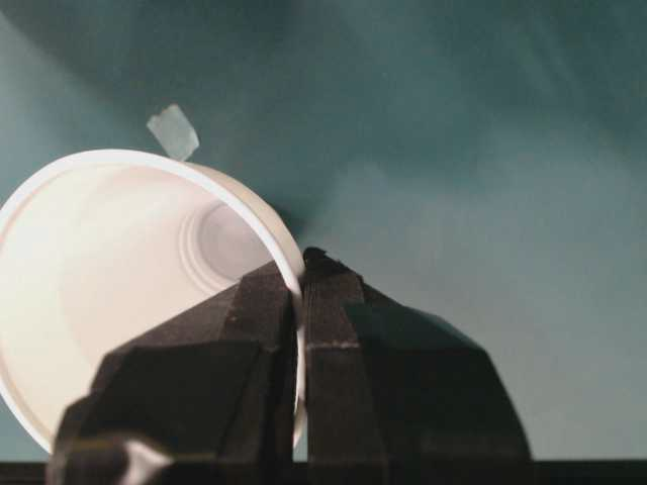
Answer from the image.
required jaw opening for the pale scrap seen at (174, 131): 16 mm.
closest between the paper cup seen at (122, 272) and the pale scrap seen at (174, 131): The paper cup.
